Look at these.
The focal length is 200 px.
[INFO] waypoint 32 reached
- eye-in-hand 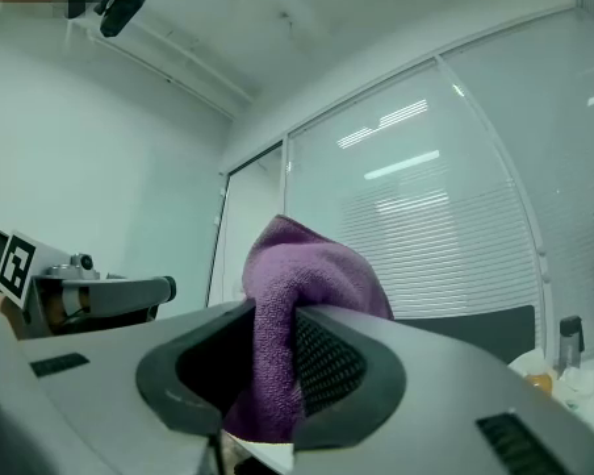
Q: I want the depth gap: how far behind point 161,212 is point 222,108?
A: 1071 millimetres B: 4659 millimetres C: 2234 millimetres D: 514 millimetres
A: D
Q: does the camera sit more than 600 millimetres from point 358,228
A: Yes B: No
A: A
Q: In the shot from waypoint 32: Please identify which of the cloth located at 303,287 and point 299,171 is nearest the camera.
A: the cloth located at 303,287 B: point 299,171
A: A
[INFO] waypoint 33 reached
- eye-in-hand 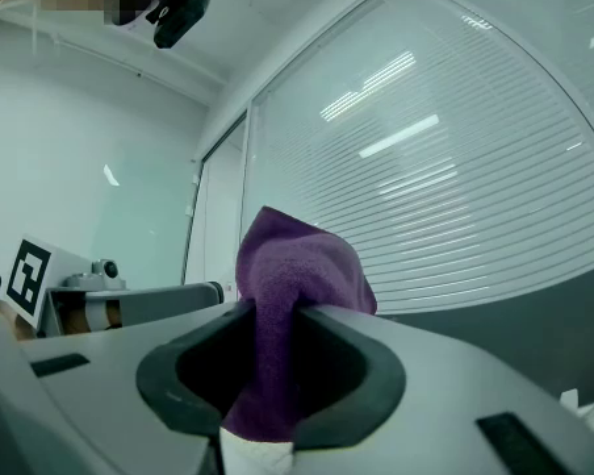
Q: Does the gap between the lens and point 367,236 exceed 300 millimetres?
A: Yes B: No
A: A
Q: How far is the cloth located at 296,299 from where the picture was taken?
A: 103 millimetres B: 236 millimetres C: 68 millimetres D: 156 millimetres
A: A
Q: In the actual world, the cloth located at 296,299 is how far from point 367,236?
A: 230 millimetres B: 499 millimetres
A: B
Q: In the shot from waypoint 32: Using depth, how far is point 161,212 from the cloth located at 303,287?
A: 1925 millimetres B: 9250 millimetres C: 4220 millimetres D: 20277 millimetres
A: A
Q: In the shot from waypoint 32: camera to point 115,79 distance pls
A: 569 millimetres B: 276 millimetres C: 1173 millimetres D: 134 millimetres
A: C
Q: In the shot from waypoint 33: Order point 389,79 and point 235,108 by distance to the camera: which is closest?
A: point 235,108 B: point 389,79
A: B
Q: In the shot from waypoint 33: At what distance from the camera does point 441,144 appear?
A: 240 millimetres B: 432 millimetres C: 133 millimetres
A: B
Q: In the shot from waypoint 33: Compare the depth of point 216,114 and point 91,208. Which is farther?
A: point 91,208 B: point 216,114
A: B
